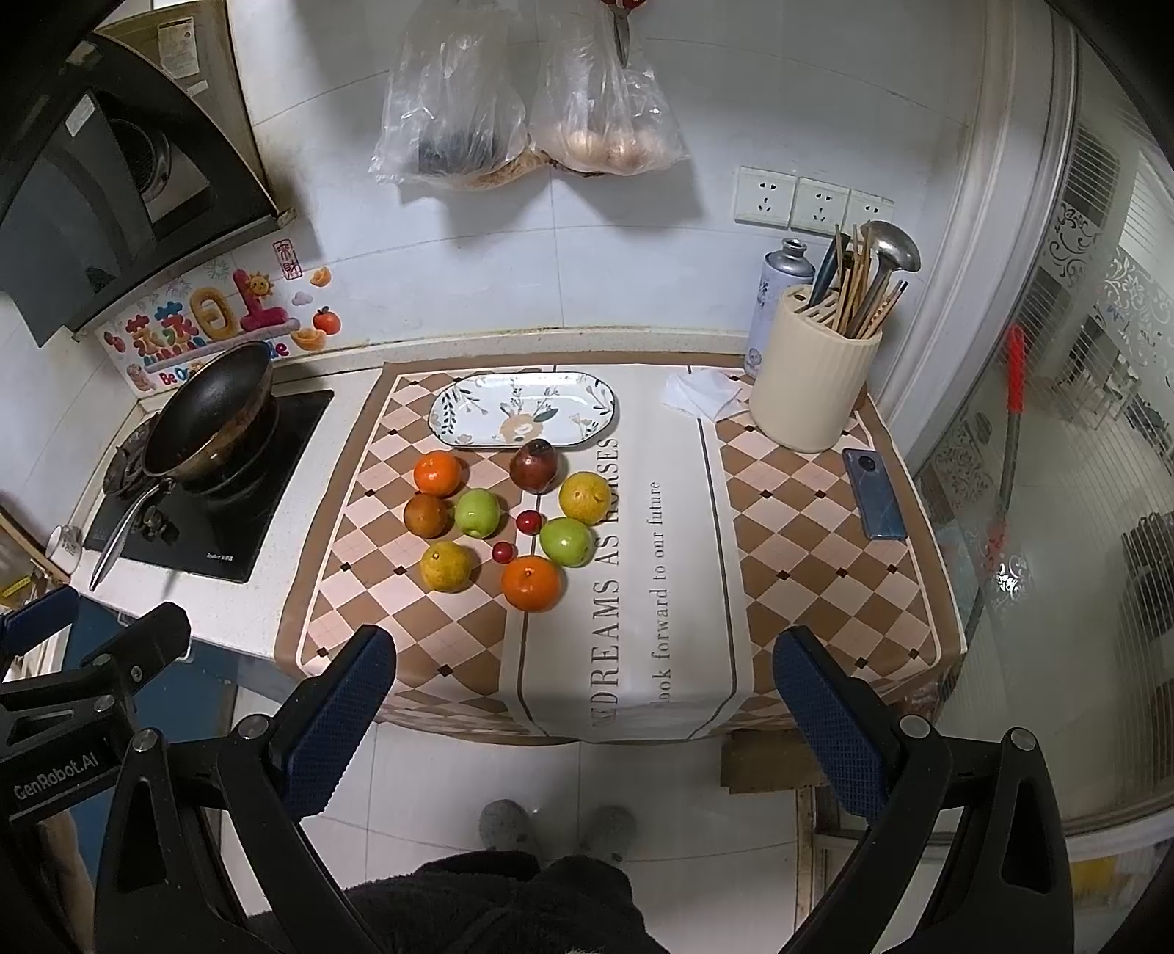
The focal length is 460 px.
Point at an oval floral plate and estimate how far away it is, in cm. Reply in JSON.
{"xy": [483, 412], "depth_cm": 68.8}
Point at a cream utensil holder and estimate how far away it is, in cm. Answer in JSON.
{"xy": [813, 372], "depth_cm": 51.4}
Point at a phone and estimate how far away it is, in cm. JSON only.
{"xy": [882, 521], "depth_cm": 53.6}
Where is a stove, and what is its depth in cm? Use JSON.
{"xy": [210, 528], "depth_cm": 58.2}
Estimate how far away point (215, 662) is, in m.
0.599
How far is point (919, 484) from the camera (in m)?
0.725
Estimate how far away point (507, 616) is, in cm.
50.0
